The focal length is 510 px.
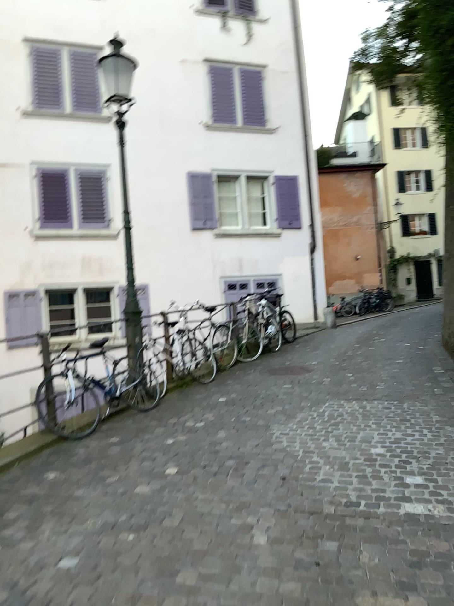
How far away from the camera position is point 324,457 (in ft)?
12.1

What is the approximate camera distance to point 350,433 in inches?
163

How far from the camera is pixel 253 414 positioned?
486 centimetres

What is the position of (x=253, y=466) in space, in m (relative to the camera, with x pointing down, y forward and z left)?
(1.20, 3.58, -0.19)

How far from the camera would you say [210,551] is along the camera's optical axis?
8.16 feet

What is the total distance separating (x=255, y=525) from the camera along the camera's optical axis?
2.73 metres

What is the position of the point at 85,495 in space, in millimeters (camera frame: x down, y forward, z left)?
(1270, 3242, 903)

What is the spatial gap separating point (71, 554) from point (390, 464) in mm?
2131

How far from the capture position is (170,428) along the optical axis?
4586 millimetres

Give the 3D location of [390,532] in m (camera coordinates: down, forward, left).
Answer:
(1.21, 2.60, -0.84)

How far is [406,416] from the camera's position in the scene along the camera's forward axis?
14.7 ft

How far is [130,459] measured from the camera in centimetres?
386

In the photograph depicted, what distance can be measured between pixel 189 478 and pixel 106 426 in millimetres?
1585

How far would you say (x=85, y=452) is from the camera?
13.3 ft

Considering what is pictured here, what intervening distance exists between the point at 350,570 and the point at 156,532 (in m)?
1.02
